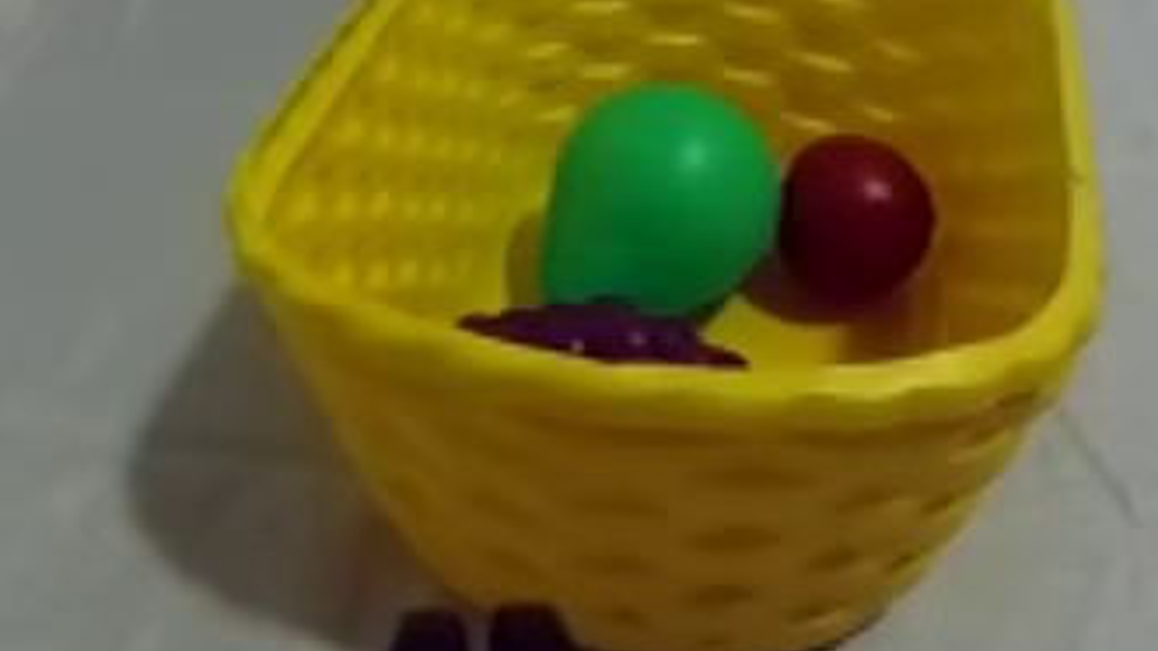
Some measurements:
For a two-finger grasp, how wide is the small red fruit at pixel (855, 201) in cm?
Answer: Something like 4.6 centimeters.
what depth is the small red fruit at pixel (855, 201) at
[cm]
Answer: 39.0 centimeters from the camera.
the depth at the basket at pixel (718, 509) in cm?
Answer: I'd estimate 25.9 centimeters.
